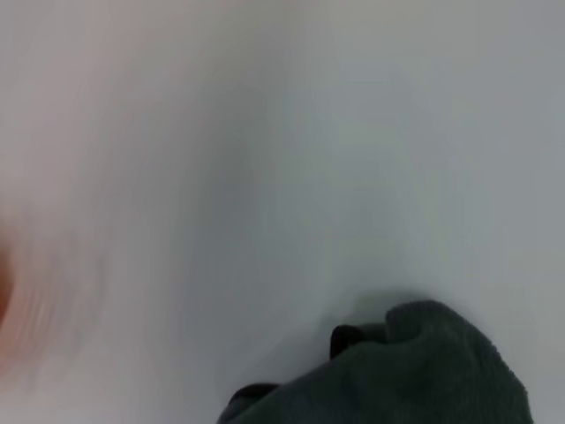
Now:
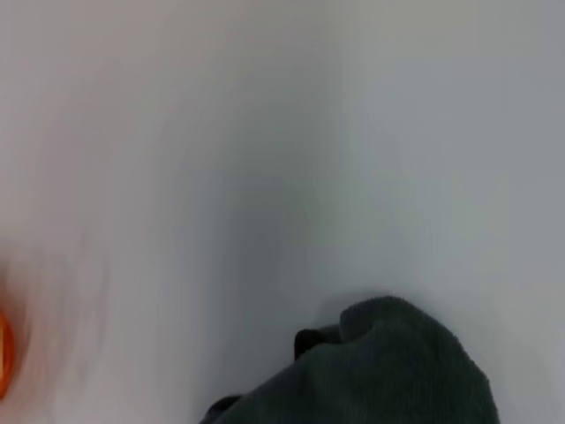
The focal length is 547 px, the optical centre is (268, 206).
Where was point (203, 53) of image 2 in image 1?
[259, 32]
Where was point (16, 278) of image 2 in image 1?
[42, 245]
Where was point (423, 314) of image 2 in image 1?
[465, 321]
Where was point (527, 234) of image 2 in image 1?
[561, 251]
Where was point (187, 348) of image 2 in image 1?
[217, 333]
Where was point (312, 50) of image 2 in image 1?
[370, 44]
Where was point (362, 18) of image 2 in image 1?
[423, 18]
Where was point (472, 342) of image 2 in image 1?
[499, 351]
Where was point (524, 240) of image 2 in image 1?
[558, 257]
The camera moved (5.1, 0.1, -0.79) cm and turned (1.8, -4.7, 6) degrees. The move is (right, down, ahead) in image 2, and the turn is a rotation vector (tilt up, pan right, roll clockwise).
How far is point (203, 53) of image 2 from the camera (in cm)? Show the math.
In image 1: (259, 32)
Lens distortion: small
Corrected for the turn = (259, 32) rotated by (-1.8, 4.7, -6) degrees = (287, 50)
Disparity in x = 287 - 203 = 84 px
Pixels from centre = 287 - 268 = 19 px
Depth = (focal length * move right - pixels from centre * move ahead) / disparity = (547 * 5.1 - 19 * (-0.79)) / 84 = (2789.7 - (-15.01)) / 84 = 2804.71 / 84 = 33.4 cm
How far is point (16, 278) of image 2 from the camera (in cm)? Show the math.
In image 1: (42, 245)
Lens distortion: small
Corrected for the turn = (42, 245) rotated by (-1.8, 4.7, -6) degrees = (98, 281)
Disparity in x = 98 - 16 = 82 px
Pixels from centre = 98 - 268 = -170 px
Depth = (focal length * move right - pixels from centre * move ahead) / disparity = (547 * 5.1 - (-170) * (-0.79)) / 82 = (2789.7 - 134.3) / 82 = 2655.4 / 82 = 32.4 cm
